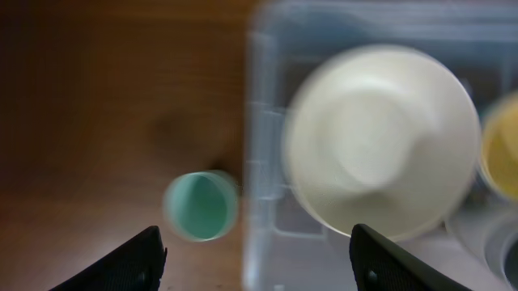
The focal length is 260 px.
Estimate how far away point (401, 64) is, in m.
0.274
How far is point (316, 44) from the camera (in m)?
0.297
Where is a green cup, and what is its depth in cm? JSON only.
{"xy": [201, 207], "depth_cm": 35.6}
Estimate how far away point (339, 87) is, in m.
0.298
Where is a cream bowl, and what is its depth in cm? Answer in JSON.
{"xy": [380, 149], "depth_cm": 32.1}
